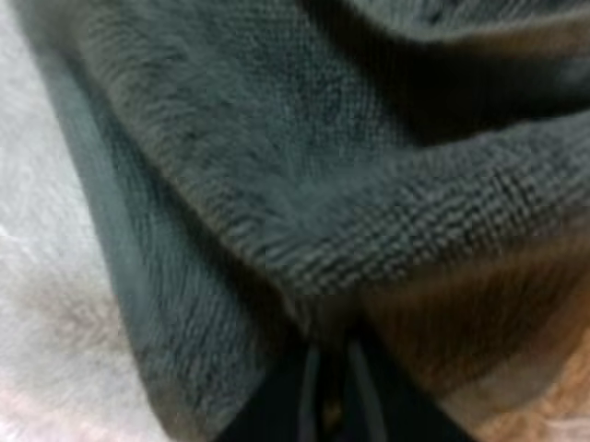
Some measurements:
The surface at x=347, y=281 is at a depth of 5.2 in.
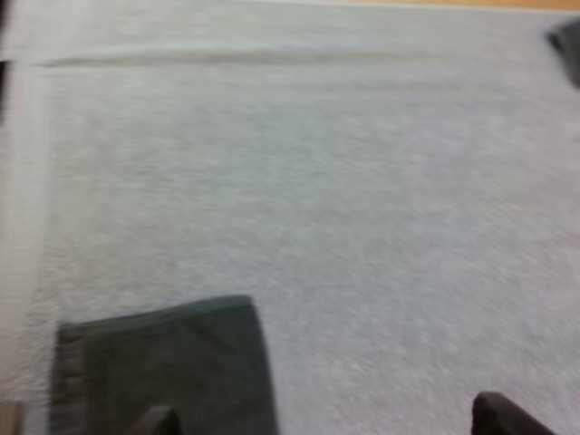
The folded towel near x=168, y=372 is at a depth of 14.4 in.
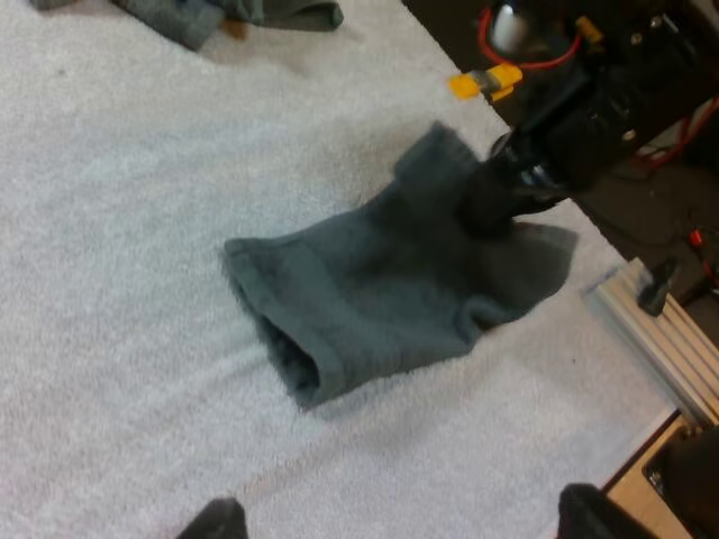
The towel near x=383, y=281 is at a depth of 19.8 in.
